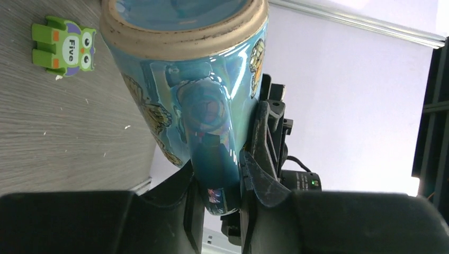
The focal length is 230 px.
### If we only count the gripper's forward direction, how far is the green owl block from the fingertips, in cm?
The forward distance from the fingertips along the approach axis to the green owl block is 11.5 cm.

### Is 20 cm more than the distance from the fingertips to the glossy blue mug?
Yes.

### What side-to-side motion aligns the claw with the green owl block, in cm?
With respect to the gripper tips, the lateral displacement of the green owl block is 15.4 cm left.

